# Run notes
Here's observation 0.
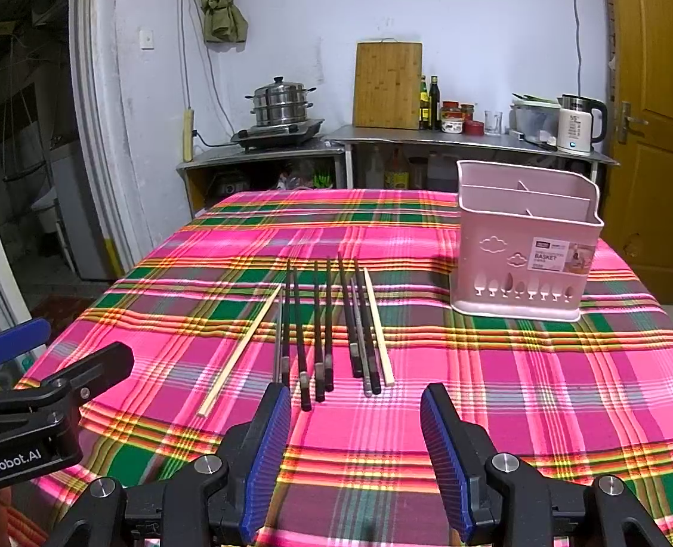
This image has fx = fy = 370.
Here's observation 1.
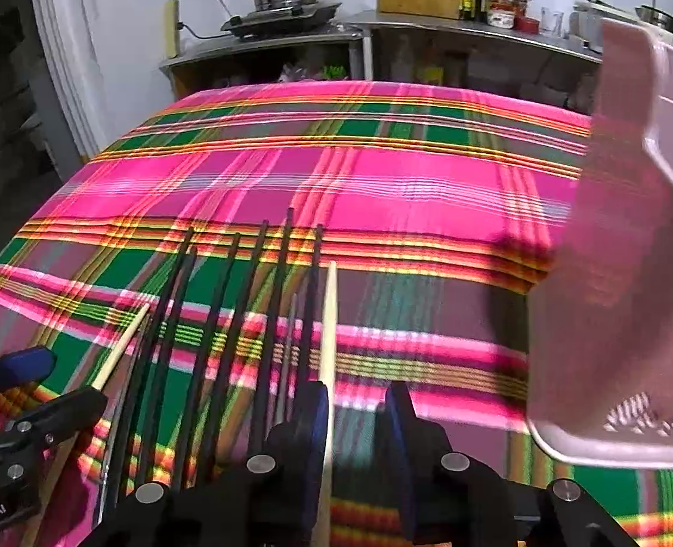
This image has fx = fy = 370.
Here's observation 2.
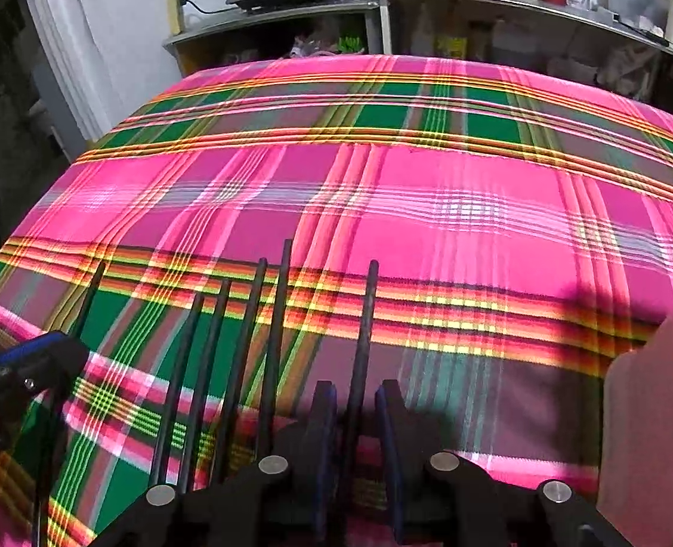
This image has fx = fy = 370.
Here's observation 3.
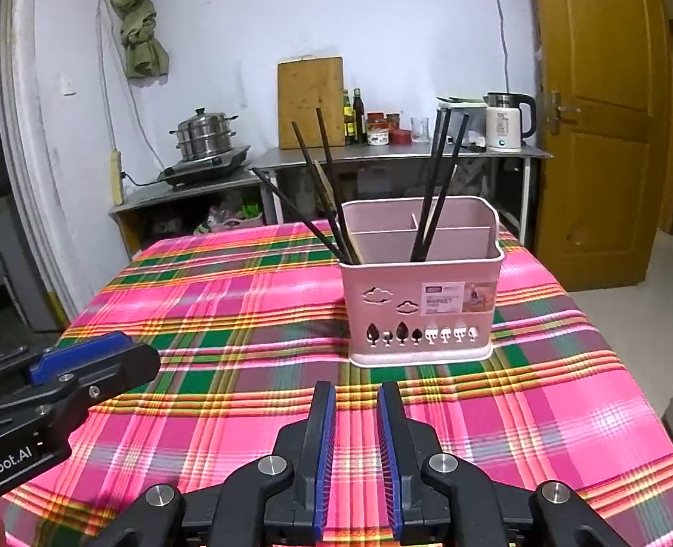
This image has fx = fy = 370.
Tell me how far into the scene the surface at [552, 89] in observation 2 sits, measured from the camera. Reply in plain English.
It's about 0.295m away.

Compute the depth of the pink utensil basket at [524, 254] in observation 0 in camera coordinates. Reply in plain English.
0.318m.

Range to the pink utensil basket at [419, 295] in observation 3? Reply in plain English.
Depth: 0.320m.

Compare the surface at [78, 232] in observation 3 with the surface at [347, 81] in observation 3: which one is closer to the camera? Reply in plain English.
The surface at [78, 232] in observation 3 is nearer.

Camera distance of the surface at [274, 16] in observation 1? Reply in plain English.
Its depth is about 0.975m.

